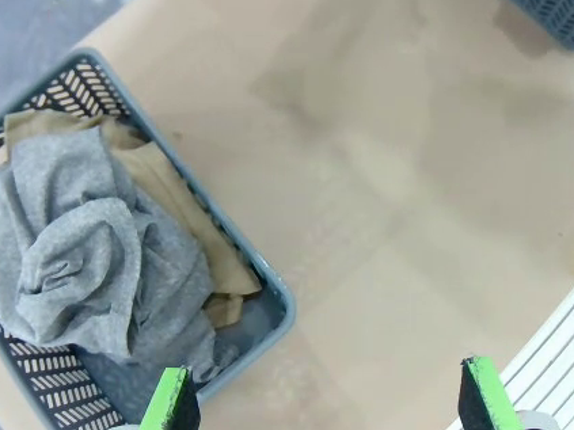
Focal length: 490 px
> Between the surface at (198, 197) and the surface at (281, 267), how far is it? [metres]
0.131 m
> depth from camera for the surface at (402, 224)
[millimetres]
482 mm
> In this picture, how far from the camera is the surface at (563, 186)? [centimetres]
48.1 cm
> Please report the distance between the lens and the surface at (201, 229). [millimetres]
387 mm
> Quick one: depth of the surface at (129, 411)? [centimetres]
45.0 cm
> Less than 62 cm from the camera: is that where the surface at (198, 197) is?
Yes
